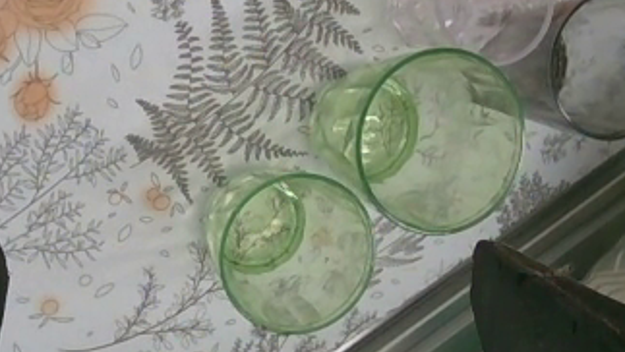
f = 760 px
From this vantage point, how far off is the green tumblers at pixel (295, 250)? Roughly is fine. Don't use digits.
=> forty-one centimetres
